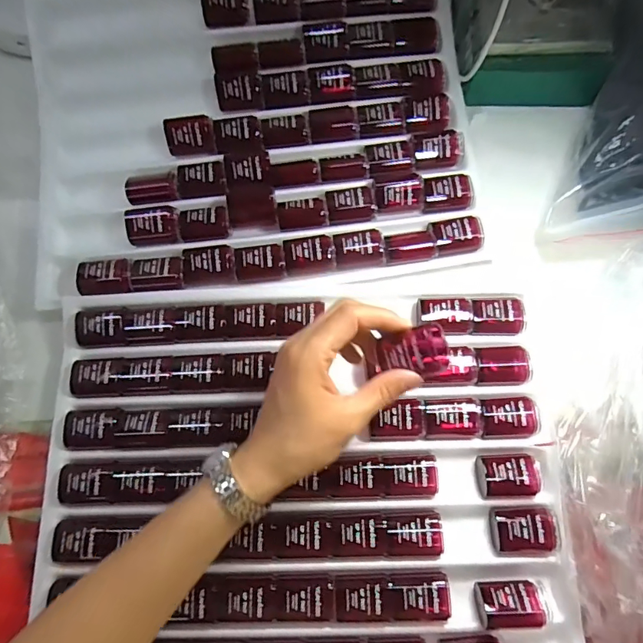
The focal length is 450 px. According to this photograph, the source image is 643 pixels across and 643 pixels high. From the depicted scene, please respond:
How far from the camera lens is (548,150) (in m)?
0.451

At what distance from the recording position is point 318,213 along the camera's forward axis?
0.397 m

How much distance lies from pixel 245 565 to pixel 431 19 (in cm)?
50.7

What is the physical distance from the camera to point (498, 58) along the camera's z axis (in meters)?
0.421

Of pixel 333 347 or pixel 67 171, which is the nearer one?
pixel 333 347

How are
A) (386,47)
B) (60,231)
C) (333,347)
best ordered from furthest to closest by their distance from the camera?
(386,47), (60,231), (333,347)

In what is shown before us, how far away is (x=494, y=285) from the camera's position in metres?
0.384

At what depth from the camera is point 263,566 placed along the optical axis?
30.7 centimetres

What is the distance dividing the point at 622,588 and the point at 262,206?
405 mm

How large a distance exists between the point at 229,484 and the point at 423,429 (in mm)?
162

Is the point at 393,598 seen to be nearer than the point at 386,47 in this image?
Yes

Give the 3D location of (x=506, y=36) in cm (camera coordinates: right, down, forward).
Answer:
(16.7, -25.4, 42.5)

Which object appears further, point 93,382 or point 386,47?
point 386,47

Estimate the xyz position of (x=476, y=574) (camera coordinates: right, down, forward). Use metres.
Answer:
(0.117, 0.191, 0.321)

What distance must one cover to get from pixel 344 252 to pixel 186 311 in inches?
5.53

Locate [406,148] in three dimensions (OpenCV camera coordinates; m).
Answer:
(0.077, -0.154, 0.418)

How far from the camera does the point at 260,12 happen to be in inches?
17.62

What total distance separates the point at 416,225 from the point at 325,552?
0.902ft

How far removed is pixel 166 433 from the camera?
340 millimetres

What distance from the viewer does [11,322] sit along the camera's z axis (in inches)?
13.89

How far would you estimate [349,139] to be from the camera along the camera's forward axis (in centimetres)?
42.9

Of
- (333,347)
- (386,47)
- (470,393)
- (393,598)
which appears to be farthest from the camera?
(386,47)

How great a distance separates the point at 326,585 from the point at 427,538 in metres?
0.079
